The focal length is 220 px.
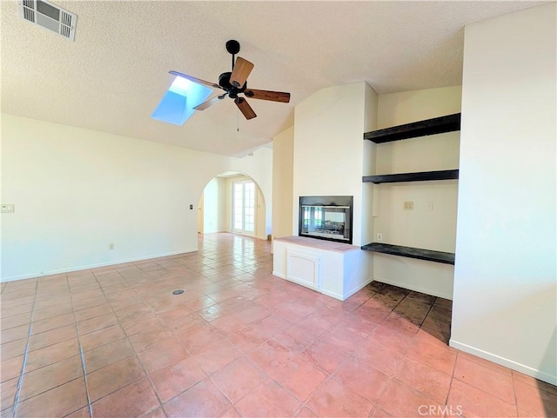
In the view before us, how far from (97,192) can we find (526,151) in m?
5.92

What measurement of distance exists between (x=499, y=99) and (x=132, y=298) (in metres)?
4.41

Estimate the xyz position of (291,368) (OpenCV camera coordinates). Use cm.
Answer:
(11, 124, 171)

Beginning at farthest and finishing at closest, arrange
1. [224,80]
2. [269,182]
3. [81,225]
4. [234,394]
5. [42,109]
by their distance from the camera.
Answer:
1. [269,182]
2. [81,225]
3. [42,109]
4. [224,80]
5. [234,394]

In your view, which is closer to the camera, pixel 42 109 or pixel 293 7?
pixel 293 7

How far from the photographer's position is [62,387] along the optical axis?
1524 mm

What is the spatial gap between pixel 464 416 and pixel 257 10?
10.9 ft

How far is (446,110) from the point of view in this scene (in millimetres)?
2904

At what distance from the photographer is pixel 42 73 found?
2.62m

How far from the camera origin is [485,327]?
1.83 m

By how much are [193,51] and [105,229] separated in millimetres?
3767

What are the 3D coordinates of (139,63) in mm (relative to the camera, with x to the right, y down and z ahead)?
(-1651, -1728, 2602)

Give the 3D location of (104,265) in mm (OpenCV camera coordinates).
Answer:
(-3415, 1107, 4281)

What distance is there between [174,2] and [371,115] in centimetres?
266

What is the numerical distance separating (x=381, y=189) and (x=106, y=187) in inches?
199

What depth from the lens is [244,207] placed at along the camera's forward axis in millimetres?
8414

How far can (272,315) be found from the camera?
2498 millimetres

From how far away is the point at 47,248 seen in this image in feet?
12.3

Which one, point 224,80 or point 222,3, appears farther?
point 224,80

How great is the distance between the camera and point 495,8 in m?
1.71

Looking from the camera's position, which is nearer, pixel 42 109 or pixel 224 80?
pixel 224 80

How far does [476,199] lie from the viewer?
185cm

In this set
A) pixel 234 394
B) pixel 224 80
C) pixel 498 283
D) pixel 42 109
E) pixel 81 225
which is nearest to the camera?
pixel 234 394
